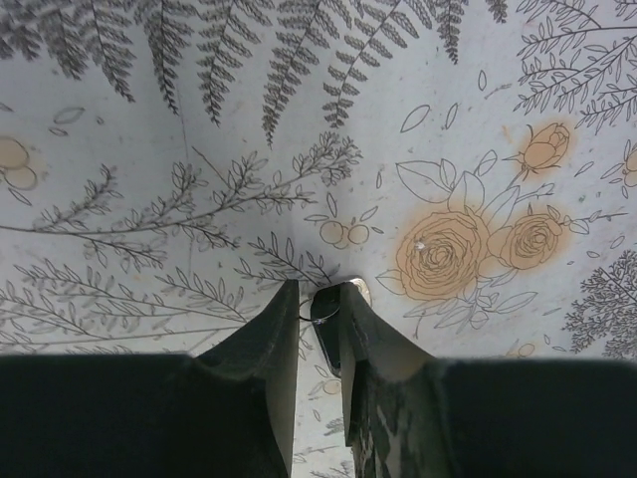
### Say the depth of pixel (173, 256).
13.8 cm

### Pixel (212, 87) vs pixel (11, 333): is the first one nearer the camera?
Yes

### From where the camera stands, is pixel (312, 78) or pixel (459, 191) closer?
Pixel (312, 78)

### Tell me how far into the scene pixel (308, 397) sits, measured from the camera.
17.7 cm

